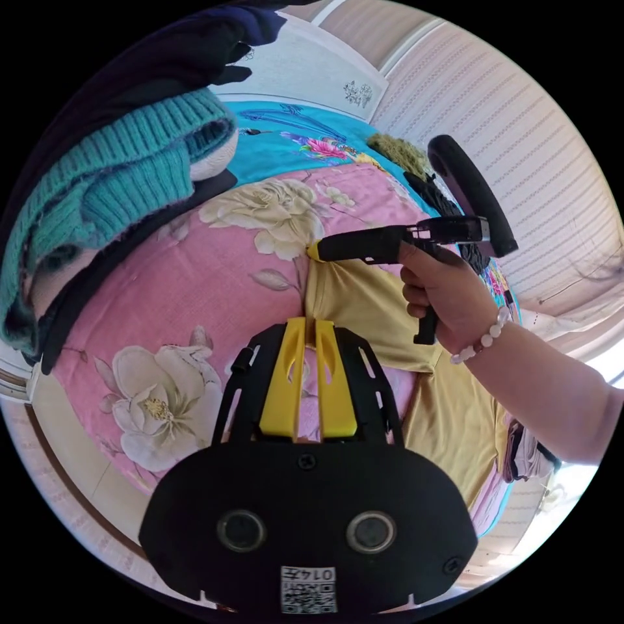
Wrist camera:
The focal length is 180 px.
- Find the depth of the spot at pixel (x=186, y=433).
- 11.4cm
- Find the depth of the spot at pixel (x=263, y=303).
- 17.5cm
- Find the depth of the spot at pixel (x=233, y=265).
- 17.5cm
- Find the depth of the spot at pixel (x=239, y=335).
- 15.6cm
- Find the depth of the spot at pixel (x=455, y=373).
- 29.2cm
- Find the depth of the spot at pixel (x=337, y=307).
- 21.4cm
